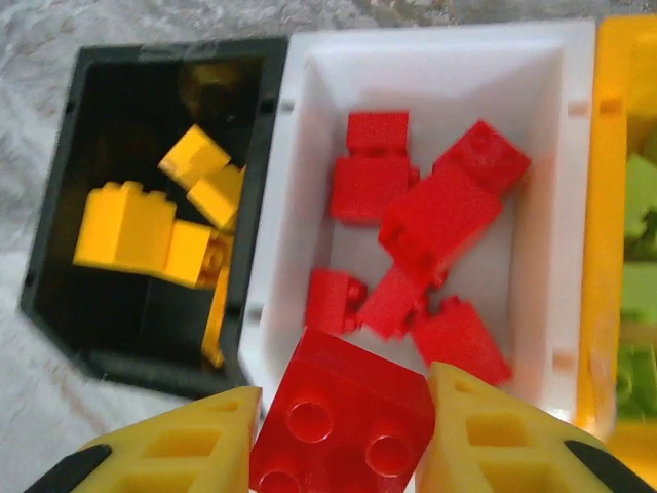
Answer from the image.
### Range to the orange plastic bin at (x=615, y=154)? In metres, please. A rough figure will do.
0.14

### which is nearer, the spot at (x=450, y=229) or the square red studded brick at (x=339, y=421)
square red studded brick at (x=339, y=421)

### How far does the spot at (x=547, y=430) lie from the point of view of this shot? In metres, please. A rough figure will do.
0.06

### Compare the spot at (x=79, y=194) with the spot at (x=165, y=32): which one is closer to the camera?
spot at (x=79, y=194)

